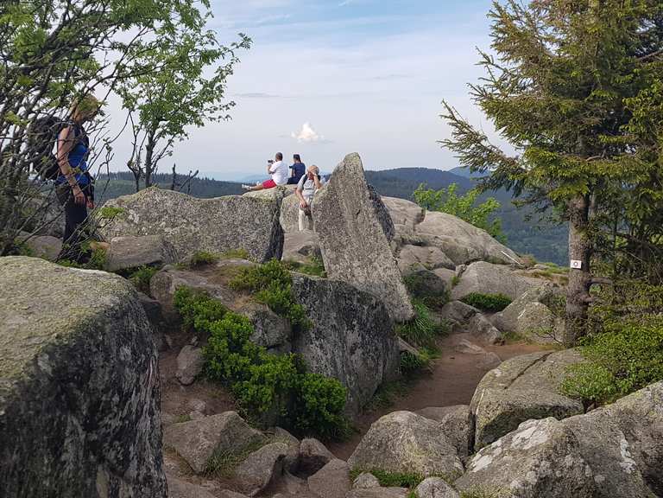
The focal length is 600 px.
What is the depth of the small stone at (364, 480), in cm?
821.9
